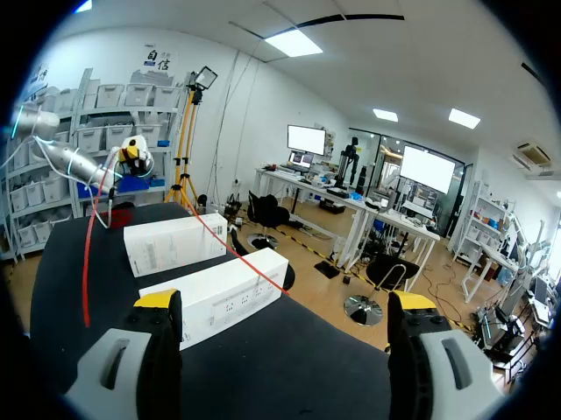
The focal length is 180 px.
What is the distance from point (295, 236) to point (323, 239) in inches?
15.52

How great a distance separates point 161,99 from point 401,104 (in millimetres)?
3899

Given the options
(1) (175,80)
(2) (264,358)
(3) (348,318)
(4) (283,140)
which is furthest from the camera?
(4) (283,140)

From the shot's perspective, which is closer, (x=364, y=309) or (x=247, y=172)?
(x=364, y=309)

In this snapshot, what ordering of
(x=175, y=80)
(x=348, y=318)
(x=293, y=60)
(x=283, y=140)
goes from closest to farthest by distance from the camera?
(x=348, y=318)
(x=175, y=80)
(x=293, y=60)
(x=283, y=140)

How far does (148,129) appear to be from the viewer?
1253 millimetres

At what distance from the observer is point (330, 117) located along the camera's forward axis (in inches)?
172.76

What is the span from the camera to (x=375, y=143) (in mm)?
4967

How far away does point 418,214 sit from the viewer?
1.471 m

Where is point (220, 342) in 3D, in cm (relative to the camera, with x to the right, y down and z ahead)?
(-11.4, 22.7, 25.4)

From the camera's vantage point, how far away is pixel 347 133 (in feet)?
17.742

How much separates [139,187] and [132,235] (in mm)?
1606

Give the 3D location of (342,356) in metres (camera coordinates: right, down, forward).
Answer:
(0.108, 0.270, 0.260)

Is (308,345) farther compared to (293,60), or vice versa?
(293,60)

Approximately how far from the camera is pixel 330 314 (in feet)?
4.171

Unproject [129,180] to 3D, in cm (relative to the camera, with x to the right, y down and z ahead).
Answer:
(-151.3, -32.6, 129.6)

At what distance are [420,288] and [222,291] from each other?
238.0 centimetres

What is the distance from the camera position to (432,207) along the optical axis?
5.061 feet

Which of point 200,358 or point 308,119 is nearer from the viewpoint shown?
point 200,358

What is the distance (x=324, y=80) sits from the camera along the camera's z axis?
2.826m

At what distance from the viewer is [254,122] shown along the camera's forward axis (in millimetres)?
2857

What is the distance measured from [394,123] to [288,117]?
2.954 m

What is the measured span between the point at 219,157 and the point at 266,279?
270.1 cm
